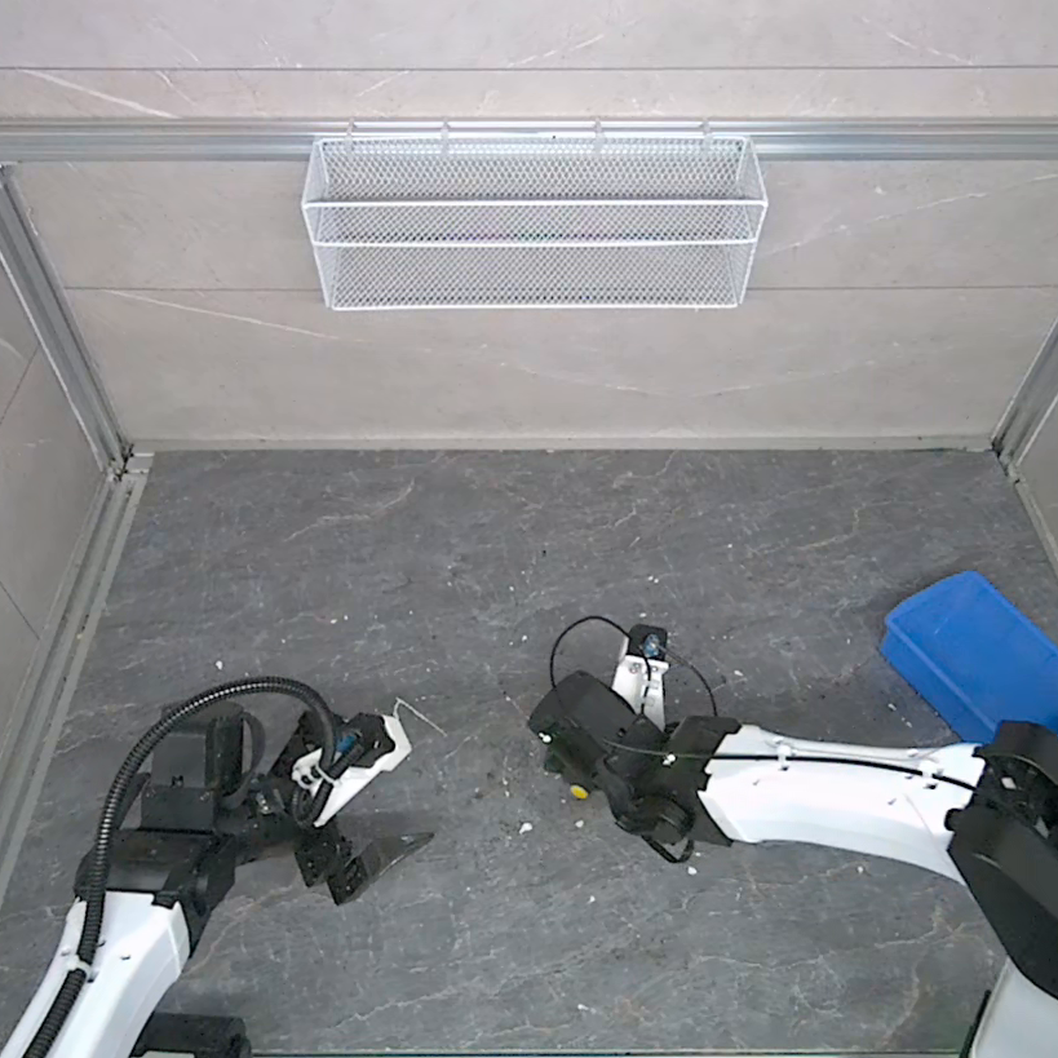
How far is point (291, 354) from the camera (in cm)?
116.3
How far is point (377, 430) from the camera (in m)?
1.26
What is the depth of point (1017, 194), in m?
1.01
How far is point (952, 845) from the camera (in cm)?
47.1
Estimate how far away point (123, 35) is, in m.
0.87
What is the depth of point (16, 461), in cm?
103.9
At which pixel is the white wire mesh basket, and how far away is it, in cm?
(381, 238), 95.9 cm
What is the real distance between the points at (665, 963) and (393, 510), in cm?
59.9
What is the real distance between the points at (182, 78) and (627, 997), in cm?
93.8
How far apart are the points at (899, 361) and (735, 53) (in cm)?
46.5
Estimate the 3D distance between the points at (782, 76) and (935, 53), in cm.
14.4
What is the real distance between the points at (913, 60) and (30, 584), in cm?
108.6
